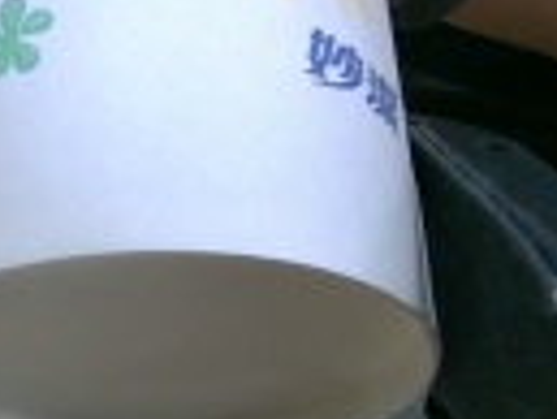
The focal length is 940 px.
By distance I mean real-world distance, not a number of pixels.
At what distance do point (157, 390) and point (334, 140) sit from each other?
0.029m

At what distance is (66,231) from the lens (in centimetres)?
6.5

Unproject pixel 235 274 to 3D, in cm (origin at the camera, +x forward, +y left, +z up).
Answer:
(6.9, 0.3, -0.5)

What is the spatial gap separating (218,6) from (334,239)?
0.020 meters

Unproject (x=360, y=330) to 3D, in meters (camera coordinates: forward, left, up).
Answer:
(0.080, -0.006, -0.010)

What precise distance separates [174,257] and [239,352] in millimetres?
18

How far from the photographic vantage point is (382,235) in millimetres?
76

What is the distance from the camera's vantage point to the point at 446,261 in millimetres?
87

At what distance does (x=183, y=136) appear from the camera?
0.068m

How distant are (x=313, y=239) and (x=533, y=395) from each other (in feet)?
0.072

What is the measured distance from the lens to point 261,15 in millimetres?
74

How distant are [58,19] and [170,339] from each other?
0.090 ft

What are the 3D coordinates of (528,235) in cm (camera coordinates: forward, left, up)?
(7.7, -1.8, -0.2)

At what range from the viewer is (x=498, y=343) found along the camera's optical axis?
82 millimetres

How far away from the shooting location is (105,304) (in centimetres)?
7.1

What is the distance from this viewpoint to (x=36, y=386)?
3.31 inches

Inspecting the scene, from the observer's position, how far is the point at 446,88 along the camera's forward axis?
0.406 m

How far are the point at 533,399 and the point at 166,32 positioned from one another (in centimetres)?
4.0
